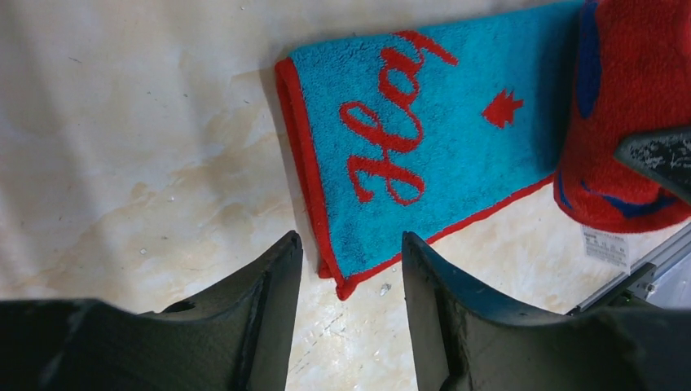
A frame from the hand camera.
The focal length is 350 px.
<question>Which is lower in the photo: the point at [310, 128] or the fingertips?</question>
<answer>the fingertips</answer>
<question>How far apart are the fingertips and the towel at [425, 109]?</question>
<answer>roughly 84mm</answer>
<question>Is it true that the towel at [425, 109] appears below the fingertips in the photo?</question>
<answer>no</answer>
